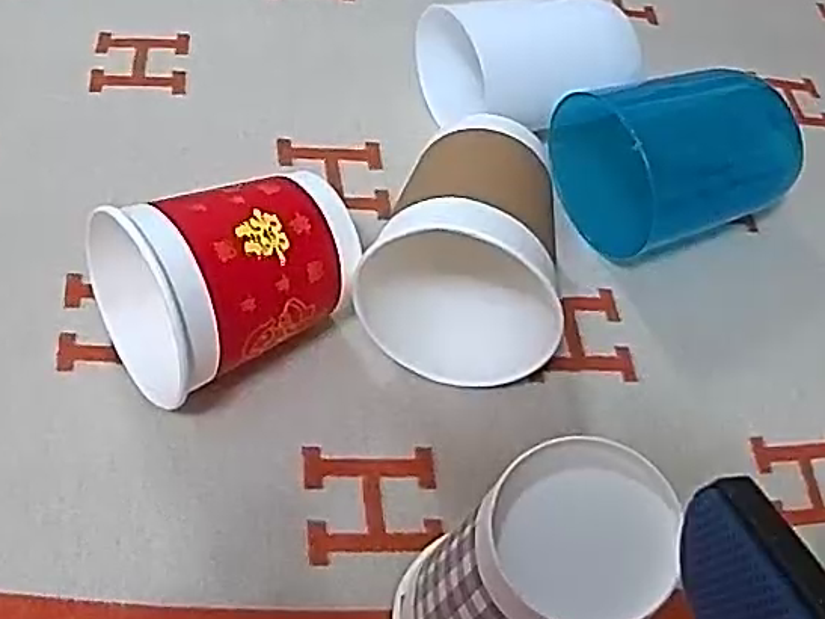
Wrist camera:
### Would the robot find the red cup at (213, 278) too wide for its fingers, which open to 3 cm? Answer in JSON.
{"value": true}

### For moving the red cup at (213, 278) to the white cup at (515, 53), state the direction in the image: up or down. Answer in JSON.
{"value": "up"}

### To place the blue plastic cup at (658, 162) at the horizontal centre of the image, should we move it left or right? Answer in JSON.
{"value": "left"}

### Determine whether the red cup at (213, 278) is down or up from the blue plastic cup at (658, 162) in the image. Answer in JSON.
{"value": "down"}

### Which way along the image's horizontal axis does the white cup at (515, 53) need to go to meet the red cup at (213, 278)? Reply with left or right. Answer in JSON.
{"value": "left"}

